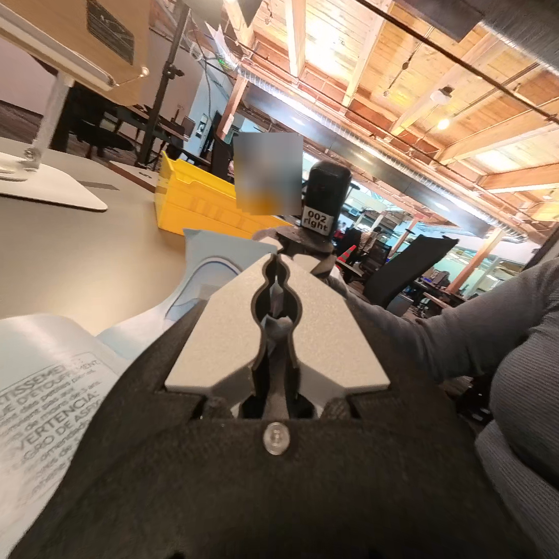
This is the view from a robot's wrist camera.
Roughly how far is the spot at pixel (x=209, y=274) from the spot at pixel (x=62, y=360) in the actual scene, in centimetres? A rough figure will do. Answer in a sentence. The 3D distance between the spot at pixel (x=209, y=274) and the spot at pixel (x=62, y=360) comes to 9 cm.
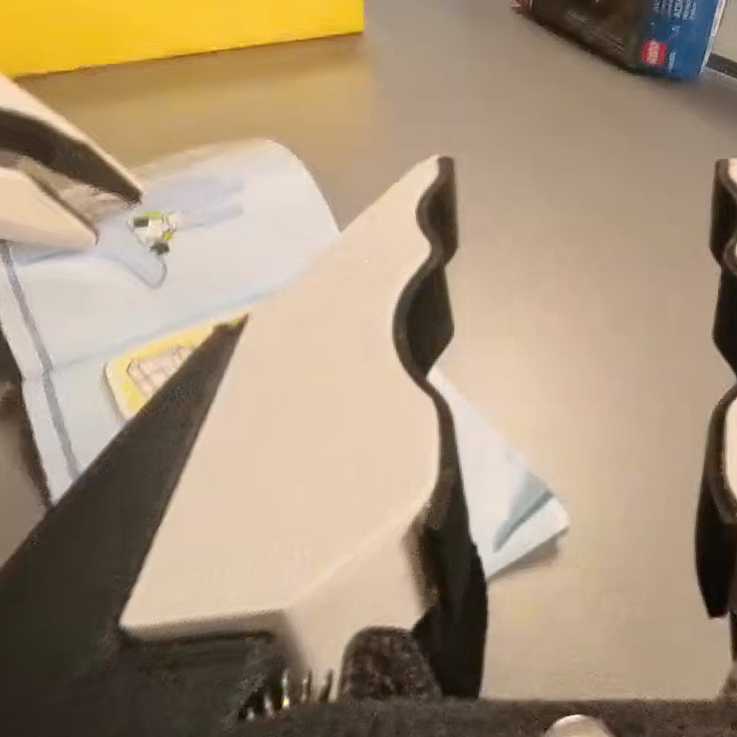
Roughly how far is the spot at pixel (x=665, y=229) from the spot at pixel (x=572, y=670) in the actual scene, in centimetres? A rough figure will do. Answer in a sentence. The 3D distance between the spot at pixel (x=665, y=229) and the spot at pixel (x=572, y=670) comes to 19 cm.
